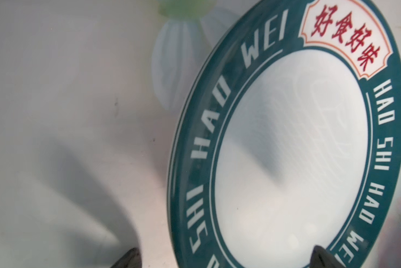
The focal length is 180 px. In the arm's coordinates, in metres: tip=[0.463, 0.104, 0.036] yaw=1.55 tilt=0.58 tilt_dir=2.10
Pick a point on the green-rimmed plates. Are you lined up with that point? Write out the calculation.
Green-rimmed plates: at (289, 152)
Spot straight below the gripper: (219, 250)
Error right in the image ≈ 0.058 m
Error up in the image ≈ 0.043 m
Image right, in the arm's axes = (cos(yaw), sin(yaw)) = (cos(1.55), sin(1.55)) = (0.021, 1.000)
Image up, in the arm's axes = (-sin(yaw), cos(yaw)) = (-1.000, 0.021)
Move = error right · image right + error up · image up = 0.058 · (0.021, 1.000) + 0.043 · (-1.000, 0.021) = (-0.042, 0.059) m
Goal = tip + move = (0.463, 0.104) + (-0.042, 0.059) = (0.421, 0.163) m
Length of the move = √((-0.042)² + 0.059²) = 0.072 m
Lined up (within 0.02 m)? 0.072 ≥ 0.02, so no
